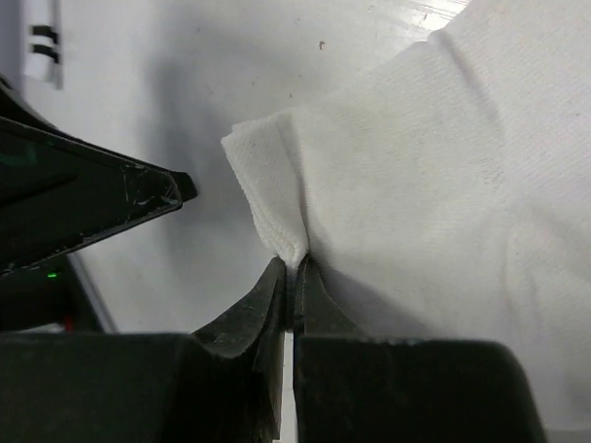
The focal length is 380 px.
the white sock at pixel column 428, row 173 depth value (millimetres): 113
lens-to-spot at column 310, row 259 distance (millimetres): 150
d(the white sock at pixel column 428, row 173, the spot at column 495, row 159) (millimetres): 19
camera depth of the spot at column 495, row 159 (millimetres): 99
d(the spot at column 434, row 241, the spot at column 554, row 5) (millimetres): 66
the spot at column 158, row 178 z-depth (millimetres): 146
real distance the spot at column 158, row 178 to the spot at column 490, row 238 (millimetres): 116
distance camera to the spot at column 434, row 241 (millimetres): 114
